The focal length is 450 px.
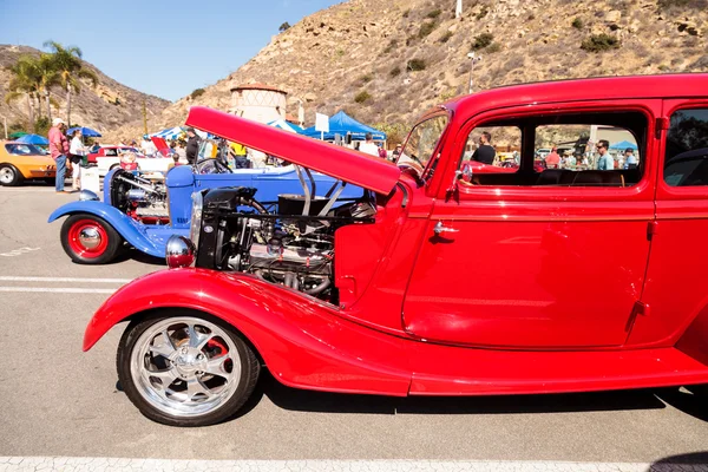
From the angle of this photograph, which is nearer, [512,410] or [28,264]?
[512,410]

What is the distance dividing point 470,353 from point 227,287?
141cm

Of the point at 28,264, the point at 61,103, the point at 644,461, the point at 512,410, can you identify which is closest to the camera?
the point at 644,461

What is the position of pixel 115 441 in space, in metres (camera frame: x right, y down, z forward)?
(-1.21, 1.05, 2.29)

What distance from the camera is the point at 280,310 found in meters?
2.46

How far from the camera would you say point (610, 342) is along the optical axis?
8.39 ft

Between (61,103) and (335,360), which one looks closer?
(335,360)

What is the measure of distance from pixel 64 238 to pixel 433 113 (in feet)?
16.4

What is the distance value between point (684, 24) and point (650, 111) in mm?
32551

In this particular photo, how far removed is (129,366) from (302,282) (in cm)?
111

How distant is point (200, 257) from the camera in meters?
2.94

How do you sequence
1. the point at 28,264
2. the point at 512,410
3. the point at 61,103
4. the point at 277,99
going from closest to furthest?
the point at 512,410
the point at 28,264
the point at 277,99
the point at 61,103

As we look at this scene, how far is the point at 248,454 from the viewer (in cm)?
223

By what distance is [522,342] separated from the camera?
101 inches

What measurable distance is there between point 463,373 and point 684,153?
67.6 inches

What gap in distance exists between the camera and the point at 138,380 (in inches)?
96.7

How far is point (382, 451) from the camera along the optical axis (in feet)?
7.46

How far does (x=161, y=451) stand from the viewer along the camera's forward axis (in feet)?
7.34

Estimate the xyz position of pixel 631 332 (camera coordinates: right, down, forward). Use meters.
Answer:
(1.56, 0.54, 2.54)

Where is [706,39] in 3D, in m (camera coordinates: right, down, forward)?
(19.67, -10.97, 25.20)

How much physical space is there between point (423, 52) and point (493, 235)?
42923mm

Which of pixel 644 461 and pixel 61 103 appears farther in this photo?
pixel 61 103

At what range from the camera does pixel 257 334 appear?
2.34 metres
